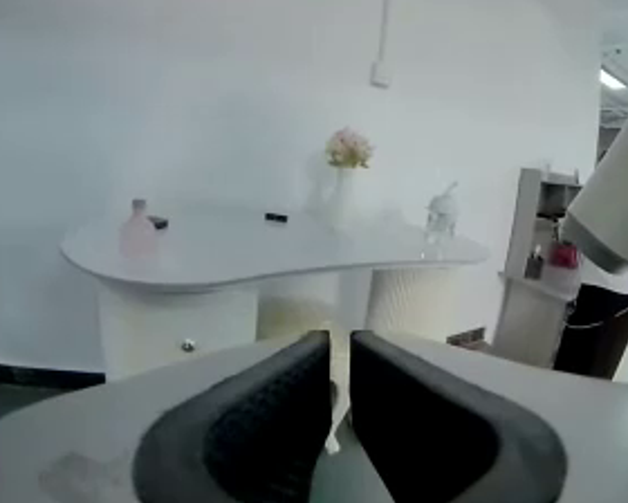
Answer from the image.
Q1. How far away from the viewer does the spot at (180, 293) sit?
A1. 61.9cm.

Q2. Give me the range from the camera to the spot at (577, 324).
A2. 142.0cm.

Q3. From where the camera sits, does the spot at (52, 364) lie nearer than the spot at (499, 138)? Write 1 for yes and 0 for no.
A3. 1

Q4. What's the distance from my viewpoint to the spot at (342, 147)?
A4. 96.1cm.

